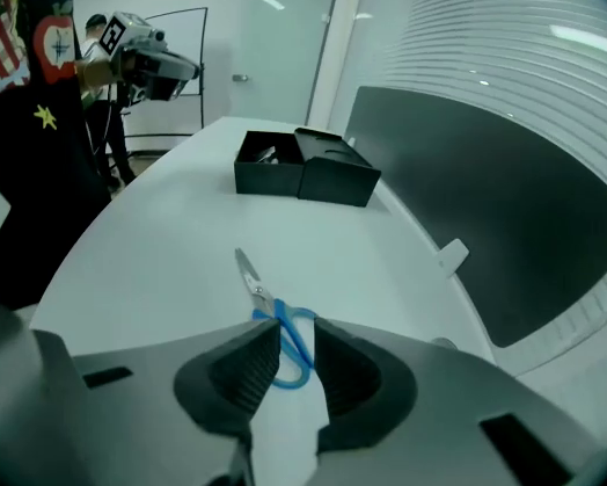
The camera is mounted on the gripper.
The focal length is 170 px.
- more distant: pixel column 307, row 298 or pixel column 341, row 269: Pixel column 341, row 269.
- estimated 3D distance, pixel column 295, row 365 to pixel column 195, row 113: 87 inches.
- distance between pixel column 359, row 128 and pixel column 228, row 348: 28 inches.
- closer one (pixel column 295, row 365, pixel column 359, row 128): Pixel column 295, row 365.
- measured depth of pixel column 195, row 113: 53 inches.
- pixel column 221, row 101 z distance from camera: 59 inches.
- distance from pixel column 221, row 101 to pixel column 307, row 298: 91 inches.
